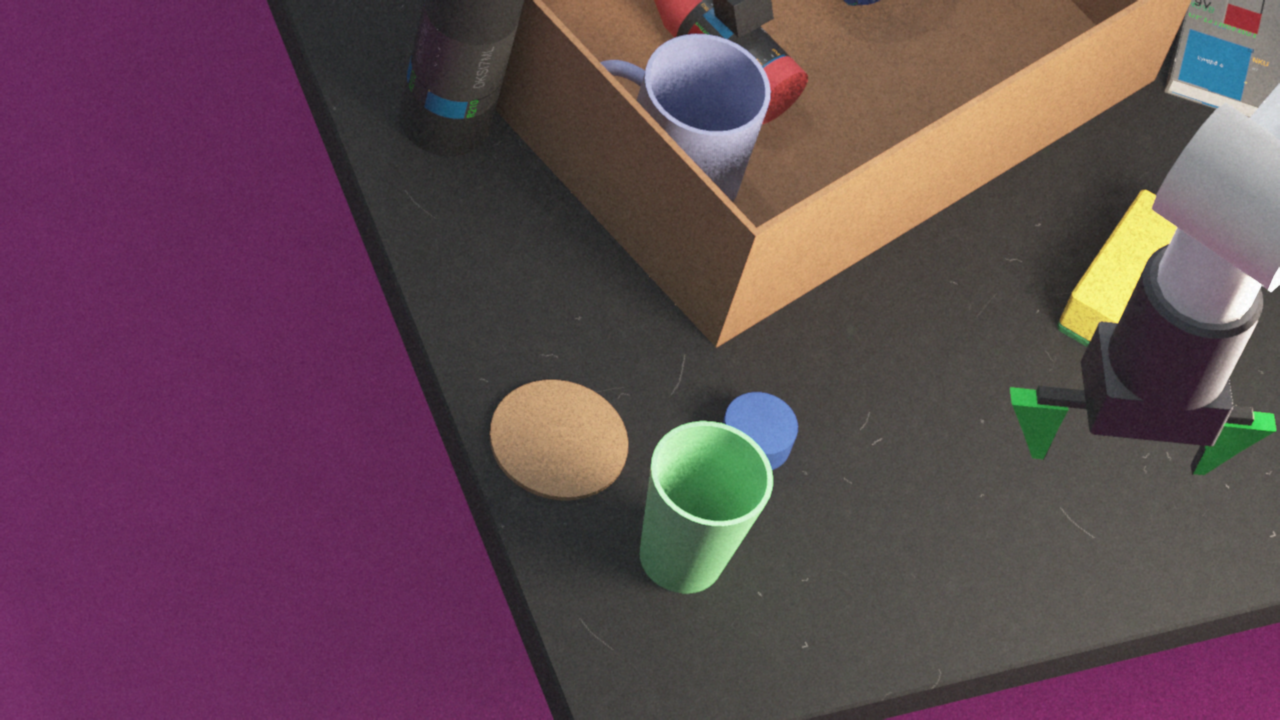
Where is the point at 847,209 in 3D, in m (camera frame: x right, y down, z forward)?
(0.129, -0.094, 2.676)

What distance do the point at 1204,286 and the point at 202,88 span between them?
1565mm

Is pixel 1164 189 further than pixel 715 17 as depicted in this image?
No

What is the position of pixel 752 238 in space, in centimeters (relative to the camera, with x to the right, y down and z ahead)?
(6.8, -7.4, 260.7)

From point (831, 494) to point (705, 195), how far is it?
20.1 cm

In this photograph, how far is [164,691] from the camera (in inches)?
126.88

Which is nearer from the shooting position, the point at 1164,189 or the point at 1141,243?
the point at 1164,189

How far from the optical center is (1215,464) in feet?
7.495

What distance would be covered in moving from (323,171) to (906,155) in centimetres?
95.0

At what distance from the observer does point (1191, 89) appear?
2884mm

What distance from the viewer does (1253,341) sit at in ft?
9.132

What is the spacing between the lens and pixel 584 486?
2617 millimetres

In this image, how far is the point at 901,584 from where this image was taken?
2.625 metres

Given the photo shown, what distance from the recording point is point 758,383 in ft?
8.826

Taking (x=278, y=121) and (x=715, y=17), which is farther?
(x=278, y=121)

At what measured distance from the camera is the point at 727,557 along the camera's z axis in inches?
100.97

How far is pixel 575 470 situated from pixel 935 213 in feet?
1.085
